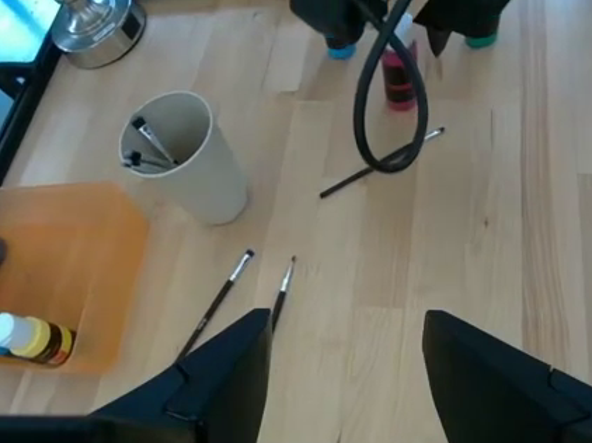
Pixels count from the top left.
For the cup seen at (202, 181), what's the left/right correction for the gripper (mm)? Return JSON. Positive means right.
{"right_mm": -99}
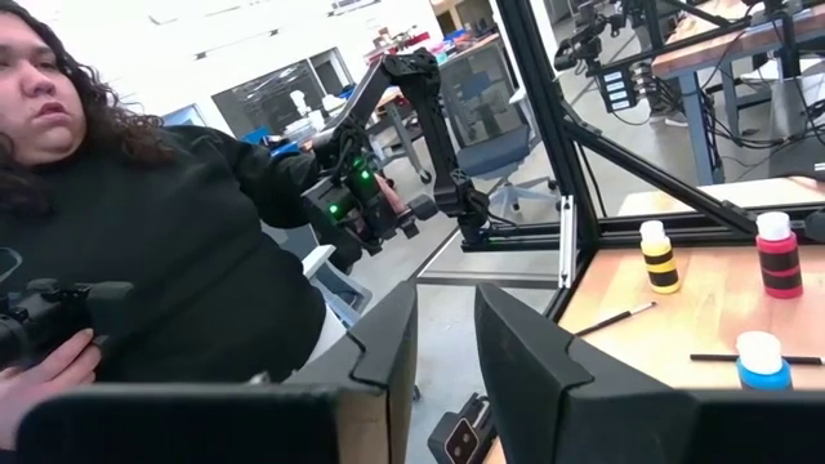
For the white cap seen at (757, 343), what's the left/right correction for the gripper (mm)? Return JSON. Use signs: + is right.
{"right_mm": 270}
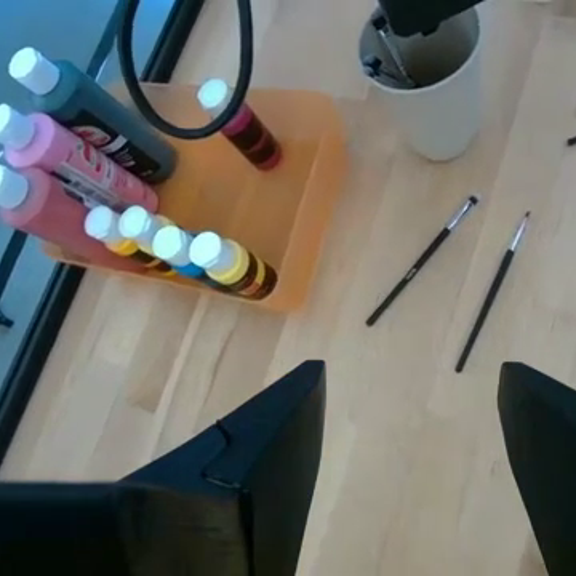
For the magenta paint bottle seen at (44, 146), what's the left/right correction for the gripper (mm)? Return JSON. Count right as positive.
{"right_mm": -263}
